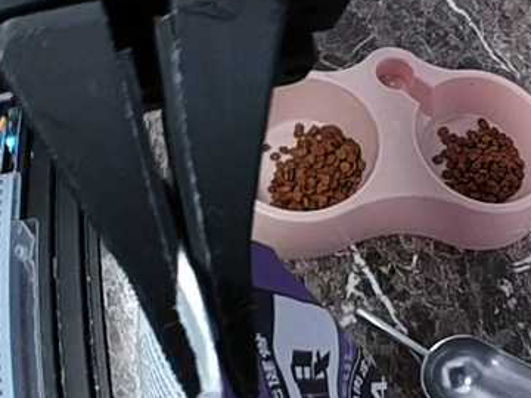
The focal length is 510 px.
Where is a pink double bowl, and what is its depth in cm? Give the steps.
Position in the image: (391, 102)
Endpoints: (400, 51), (408, 234)
Size in pixels = sqrt((408 - 400)^2 + (234 - 51)^2) = 183 px
Real size: about 15.9 cm
Depth = focal length * real size / size in pixels = 510 * 15.9 / 183 = 44.3 cm
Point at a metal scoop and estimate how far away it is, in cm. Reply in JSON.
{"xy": [488, 389], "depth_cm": 31.7}
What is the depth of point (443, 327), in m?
0.382
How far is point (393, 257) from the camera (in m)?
0.406
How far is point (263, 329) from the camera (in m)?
0.148
